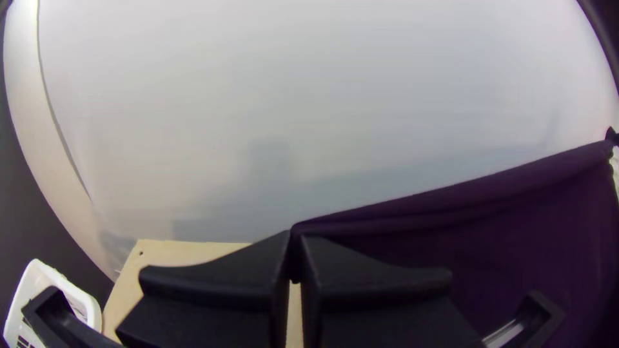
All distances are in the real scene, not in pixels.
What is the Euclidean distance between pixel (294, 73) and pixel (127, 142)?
330 mm
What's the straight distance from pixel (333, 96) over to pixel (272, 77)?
83 mm
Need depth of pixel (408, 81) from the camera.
247 mm
